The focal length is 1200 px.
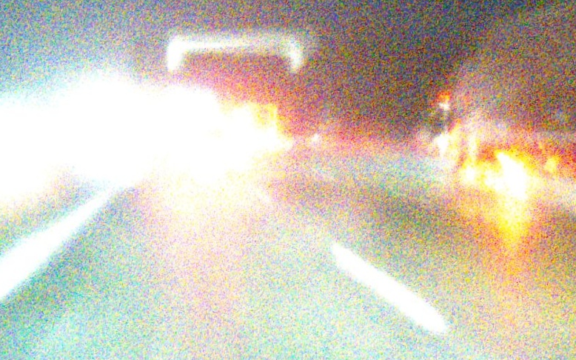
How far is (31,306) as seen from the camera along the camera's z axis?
9.92 metres

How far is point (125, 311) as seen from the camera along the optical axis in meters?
9.83

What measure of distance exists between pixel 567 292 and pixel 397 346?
3.61 meters

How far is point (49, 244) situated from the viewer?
15248 millimetres

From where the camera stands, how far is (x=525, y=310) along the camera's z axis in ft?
34.1

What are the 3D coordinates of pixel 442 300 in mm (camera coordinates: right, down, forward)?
(1306, 976, 10348)

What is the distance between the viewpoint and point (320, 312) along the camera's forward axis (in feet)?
32.9

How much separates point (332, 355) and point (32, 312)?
2984 millimetres

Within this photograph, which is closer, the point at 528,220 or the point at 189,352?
the point at 189,352

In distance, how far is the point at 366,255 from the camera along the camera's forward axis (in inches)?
569

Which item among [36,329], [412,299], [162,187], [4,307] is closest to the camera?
[36,329]

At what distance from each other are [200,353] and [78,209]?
45.6 feet

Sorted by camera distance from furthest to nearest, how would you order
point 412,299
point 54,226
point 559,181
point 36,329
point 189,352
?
point 559,181, point 54,226, point 412,299, point 36,329, point 189,352

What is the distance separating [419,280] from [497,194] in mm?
13084

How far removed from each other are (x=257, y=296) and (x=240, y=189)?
19.8 metres

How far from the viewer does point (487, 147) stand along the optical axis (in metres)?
27.6

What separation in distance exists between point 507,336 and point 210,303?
8.99 ft

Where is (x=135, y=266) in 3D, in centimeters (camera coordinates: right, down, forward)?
(-167, 89, 1302)

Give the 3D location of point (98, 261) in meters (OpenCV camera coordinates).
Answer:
(-2.11, 0.87, 13.28)

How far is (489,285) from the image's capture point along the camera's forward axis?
12076 mm

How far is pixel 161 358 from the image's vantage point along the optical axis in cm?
782

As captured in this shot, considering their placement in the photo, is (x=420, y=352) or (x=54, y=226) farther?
(x=54, y=226)

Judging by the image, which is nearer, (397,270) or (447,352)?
(447,352)
